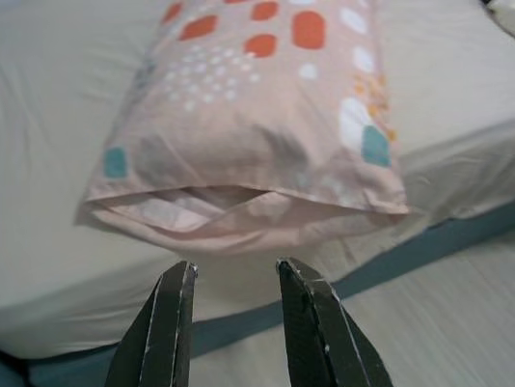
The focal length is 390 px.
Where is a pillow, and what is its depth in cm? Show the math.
Position in the image: (250, 140)
Endpoints: (116, 125), (389, 125)
Size in pixels = 389 - 116 = 273 px
Actual size: about 37.2 cm
Distance = focal length * actual size / size in pixels = 390 * 37.2 / 273 = 53.1 cm
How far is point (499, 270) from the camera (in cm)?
100.9
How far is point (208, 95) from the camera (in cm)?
50.7
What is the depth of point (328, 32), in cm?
53.4
